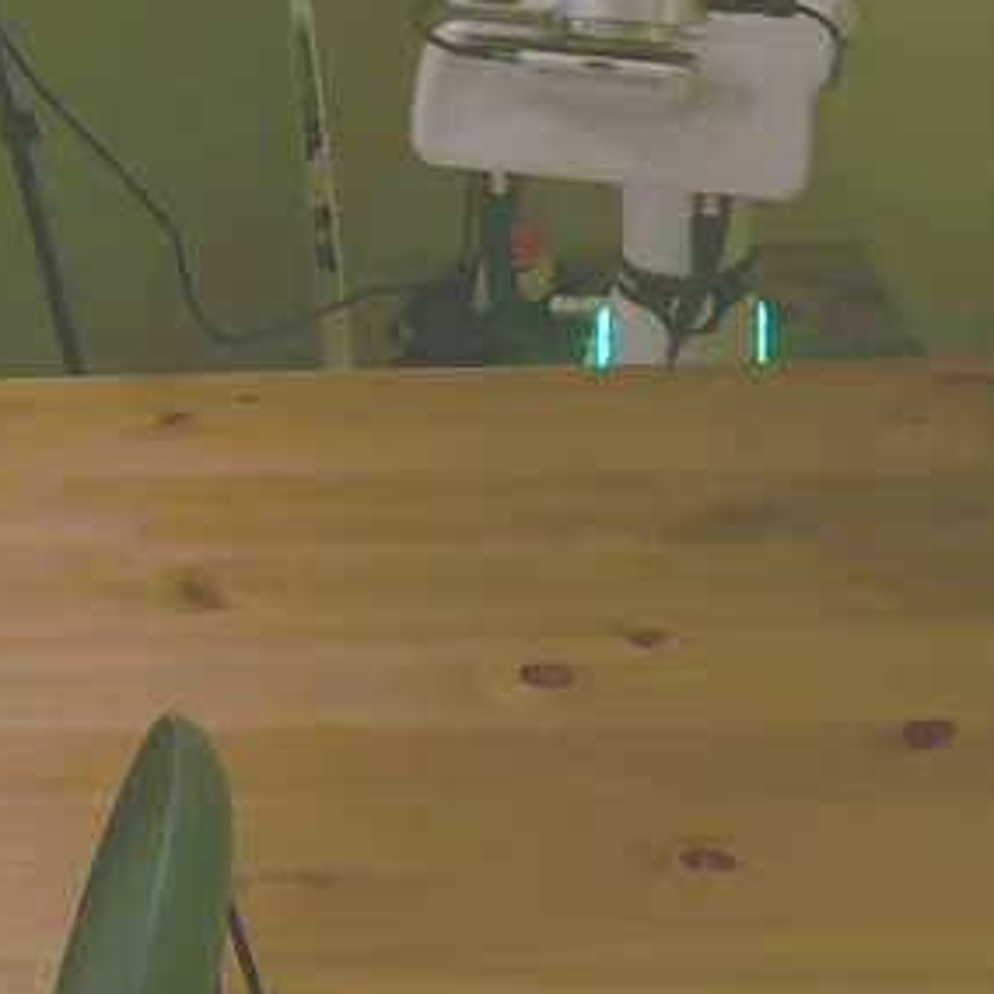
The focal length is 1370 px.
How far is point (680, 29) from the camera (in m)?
0.65
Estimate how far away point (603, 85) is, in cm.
66.6
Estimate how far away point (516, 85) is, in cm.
67.4
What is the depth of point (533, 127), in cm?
67.8
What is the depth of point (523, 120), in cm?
67.8
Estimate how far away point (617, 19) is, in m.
0.63
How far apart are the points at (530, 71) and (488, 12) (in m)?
0.04
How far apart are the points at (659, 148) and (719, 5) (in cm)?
7.1
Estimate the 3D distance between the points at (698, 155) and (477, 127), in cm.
11.0
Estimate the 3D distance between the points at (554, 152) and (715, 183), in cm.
8.1
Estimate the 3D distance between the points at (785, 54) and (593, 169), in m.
0.11
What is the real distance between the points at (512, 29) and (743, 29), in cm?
11.0
